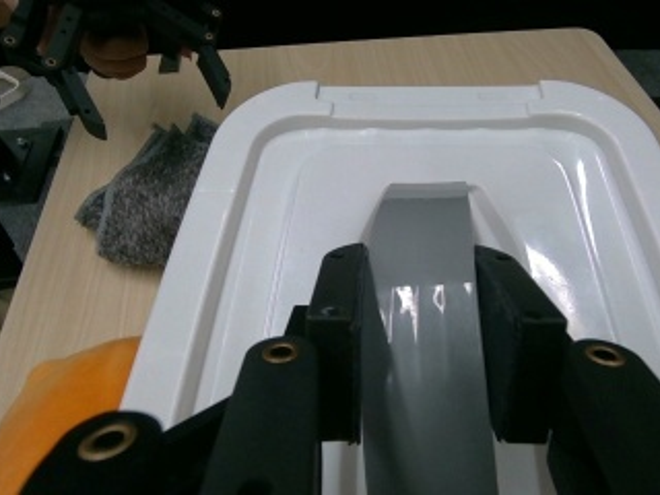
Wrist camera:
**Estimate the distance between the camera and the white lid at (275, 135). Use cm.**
18.4

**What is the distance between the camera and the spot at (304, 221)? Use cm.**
16.6

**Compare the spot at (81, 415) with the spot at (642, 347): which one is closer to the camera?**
spot at (642, 347)

